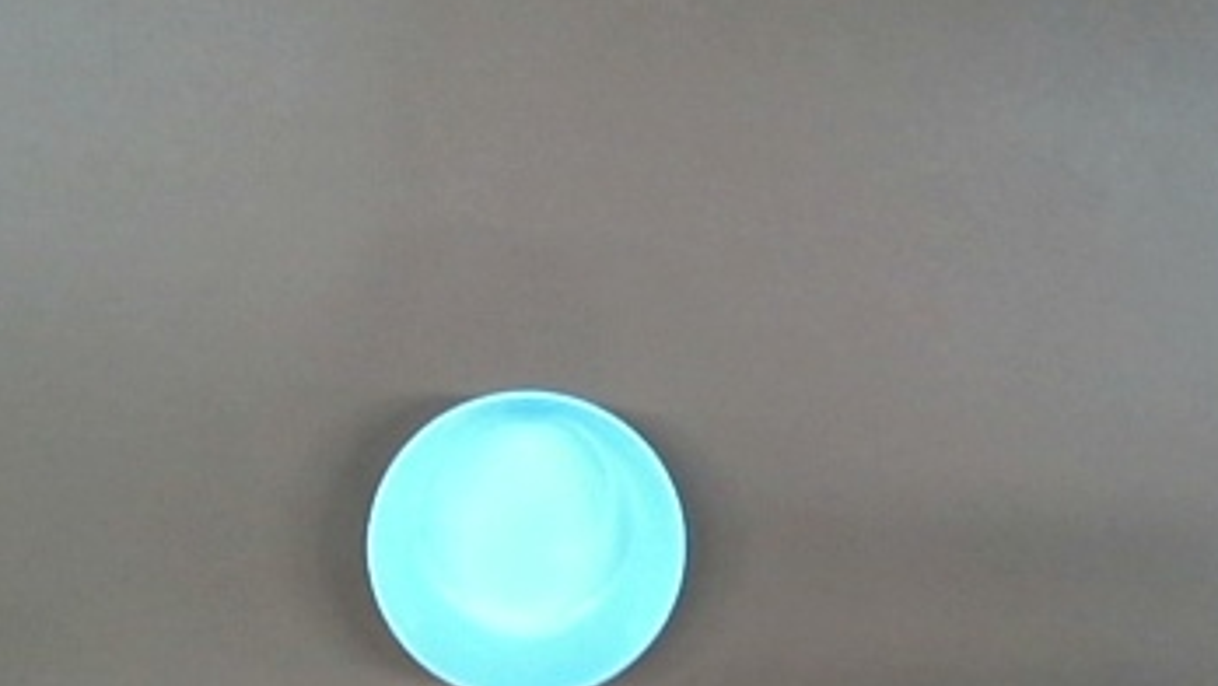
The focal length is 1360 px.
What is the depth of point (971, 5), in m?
0.542
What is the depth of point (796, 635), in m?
0.572
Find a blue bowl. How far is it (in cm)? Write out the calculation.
Position in the image: (526, 551)
Opposite edges: (365, 547), (687, 547)
Size in pixels = 687 - 365 = 322 px
Actual size ~ 12.4 cm
Depth = focal length * actual size / size in pixels = 1360 * 12.4 / 322 = 52.4 cm
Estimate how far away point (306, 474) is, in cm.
54.6
